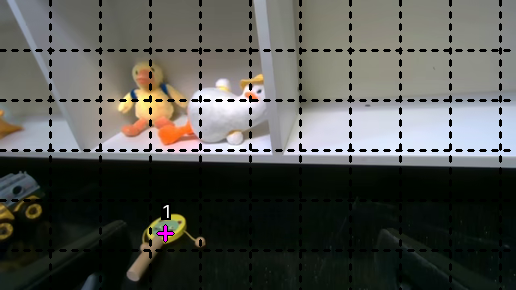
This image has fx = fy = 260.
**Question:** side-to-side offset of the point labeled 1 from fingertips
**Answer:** left 0.120 m

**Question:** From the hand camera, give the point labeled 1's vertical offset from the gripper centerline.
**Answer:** down 0.183 m

